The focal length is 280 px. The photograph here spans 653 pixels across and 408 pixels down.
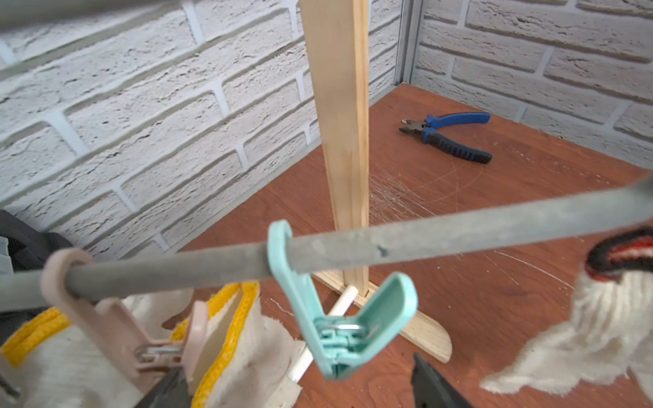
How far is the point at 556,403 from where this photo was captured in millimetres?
276

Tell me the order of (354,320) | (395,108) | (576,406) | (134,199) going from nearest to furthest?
1. (354,320)
2. (576,406)
3. (134,199)
4. (395,108)

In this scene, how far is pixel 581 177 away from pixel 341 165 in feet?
1.444

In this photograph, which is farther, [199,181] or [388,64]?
[388,64]

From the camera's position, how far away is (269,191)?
1.534ft

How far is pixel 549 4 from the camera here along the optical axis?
18.13 inches

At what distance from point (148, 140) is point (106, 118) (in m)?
0.049

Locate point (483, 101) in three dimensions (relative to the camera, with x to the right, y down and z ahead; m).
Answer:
(0.306, -0.188, 0.594)

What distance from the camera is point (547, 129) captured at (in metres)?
0.547

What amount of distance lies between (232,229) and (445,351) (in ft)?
1.020

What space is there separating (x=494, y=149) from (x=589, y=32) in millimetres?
183

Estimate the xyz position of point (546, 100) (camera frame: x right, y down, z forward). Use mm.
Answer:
(373, -165, 526)

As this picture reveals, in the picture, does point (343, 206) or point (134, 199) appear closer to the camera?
point (343, 206)

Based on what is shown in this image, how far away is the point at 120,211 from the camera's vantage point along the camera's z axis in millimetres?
355

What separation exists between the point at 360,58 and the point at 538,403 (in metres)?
0.330

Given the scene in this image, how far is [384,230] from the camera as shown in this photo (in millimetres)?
85

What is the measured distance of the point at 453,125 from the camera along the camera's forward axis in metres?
0.539

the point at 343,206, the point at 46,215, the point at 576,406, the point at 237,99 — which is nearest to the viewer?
the point at 343,206

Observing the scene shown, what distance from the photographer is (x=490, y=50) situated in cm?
54.1

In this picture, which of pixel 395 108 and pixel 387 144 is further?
pixel 395 108

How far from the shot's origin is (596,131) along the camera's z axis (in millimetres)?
502

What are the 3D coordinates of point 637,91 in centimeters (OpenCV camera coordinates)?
(43.5, -14.8, 44.4)

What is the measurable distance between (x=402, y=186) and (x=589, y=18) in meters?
0.331
